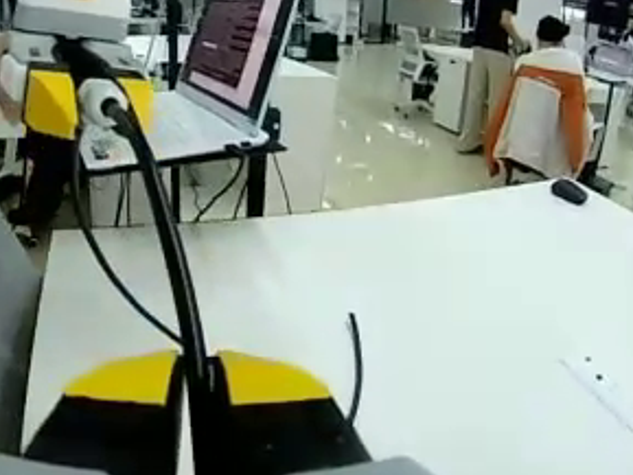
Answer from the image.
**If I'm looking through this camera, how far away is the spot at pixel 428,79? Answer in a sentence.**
The depth at the spot at pixel 428,79 is 458.3 centimeters.

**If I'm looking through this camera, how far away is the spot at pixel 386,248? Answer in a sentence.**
The depth at the spot at pixel 386,248 is 71.2 centimeters.

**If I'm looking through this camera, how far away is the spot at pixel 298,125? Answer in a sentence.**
The depth at the spot at pixel 298,125 is 215.9 centimeters.

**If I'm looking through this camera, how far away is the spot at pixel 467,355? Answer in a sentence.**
The depth at the spot at pixel 467,355 is 51.1 centimeters.

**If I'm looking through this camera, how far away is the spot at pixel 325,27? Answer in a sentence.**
The depth at the spot at pixel 325,27 is 514.2 centimeters.

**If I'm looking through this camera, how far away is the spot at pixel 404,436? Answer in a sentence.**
The depth at the spot at pixel 404,436 is 40.3 centimeters.

